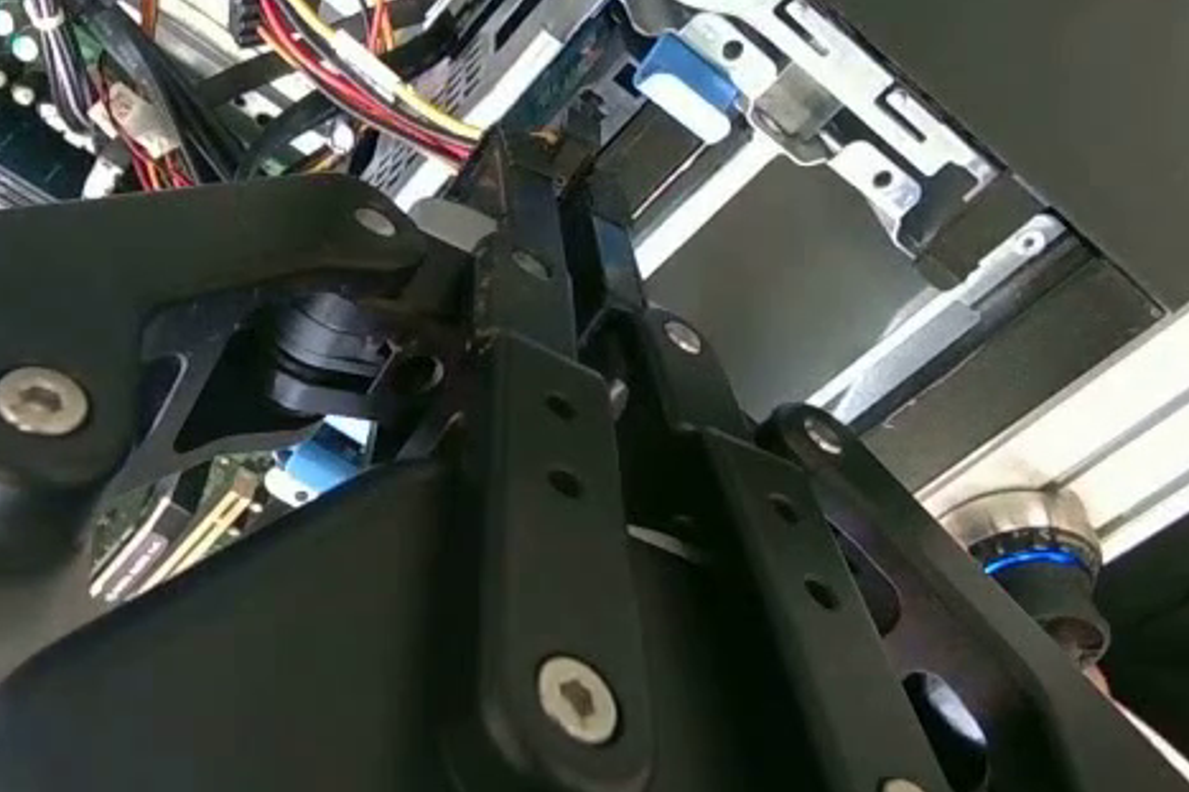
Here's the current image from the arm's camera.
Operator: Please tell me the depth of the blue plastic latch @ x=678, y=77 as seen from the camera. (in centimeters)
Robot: 15.7 centimeters
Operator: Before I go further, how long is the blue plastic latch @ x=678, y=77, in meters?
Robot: 0.016 meters
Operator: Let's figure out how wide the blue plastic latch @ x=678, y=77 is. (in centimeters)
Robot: 1.0 centimeters
